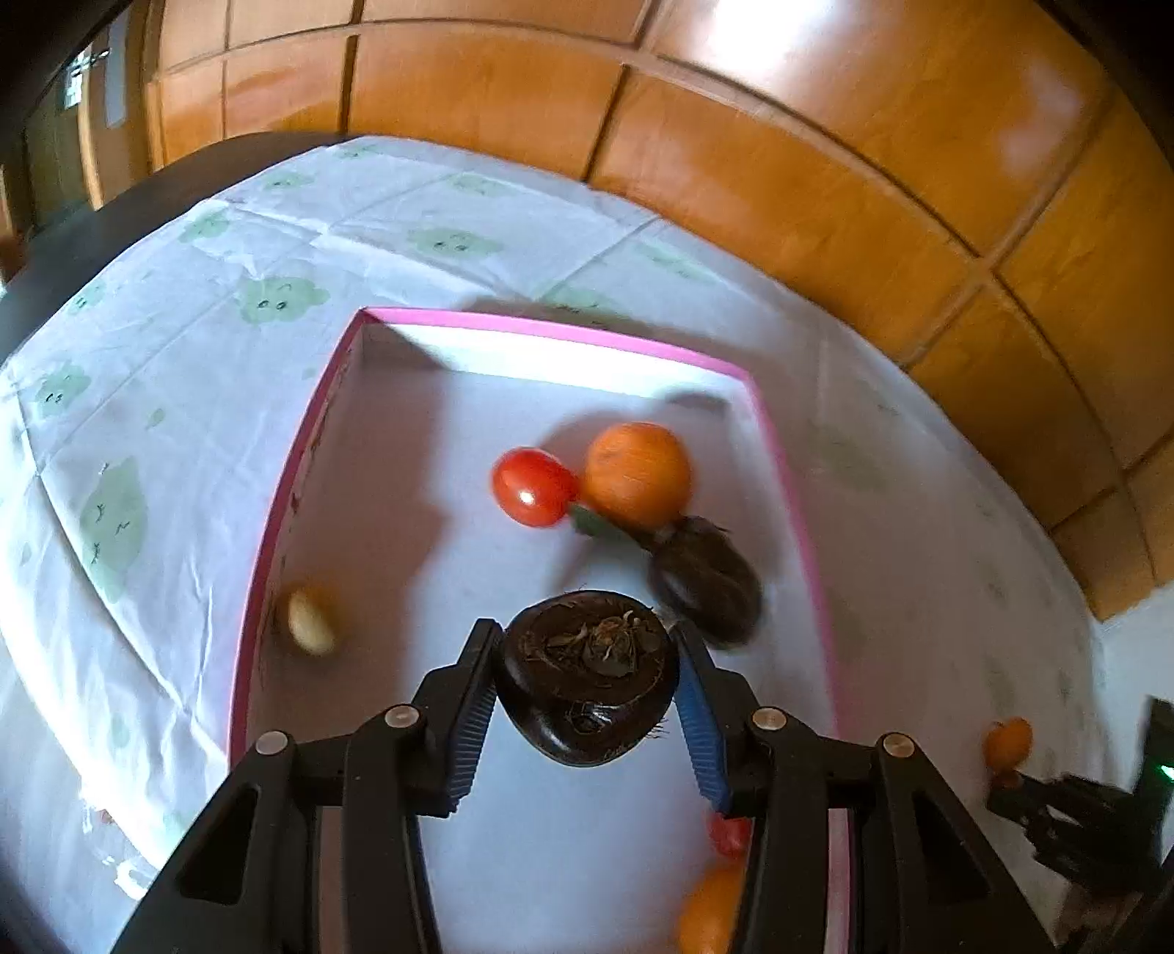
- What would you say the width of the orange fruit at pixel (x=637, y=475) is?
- About 0.037 meters.
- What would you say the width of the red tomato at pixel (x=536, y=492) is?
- About 0.028 meters.
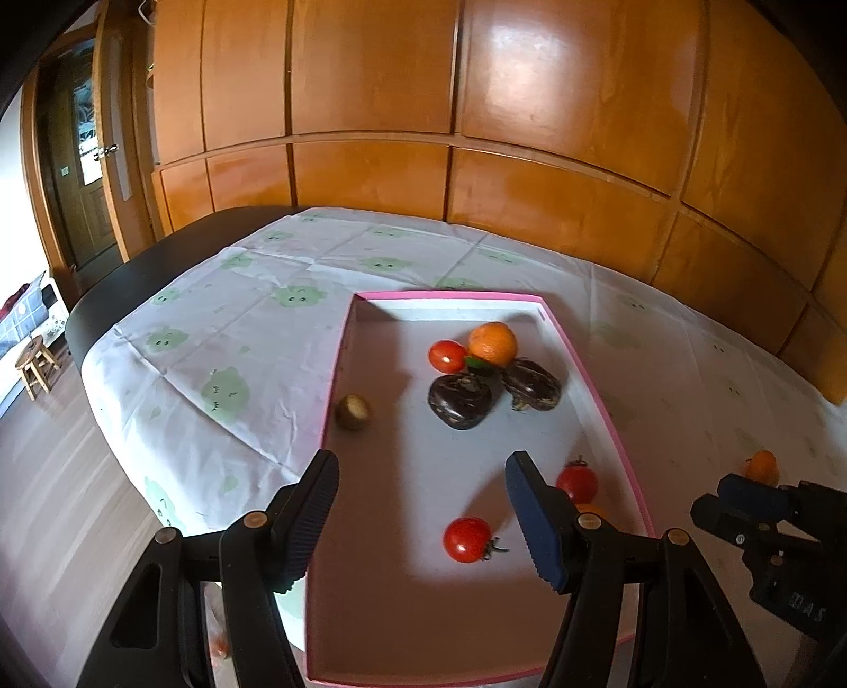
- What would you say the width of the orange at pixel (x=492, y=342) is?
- About 0.039 meters.
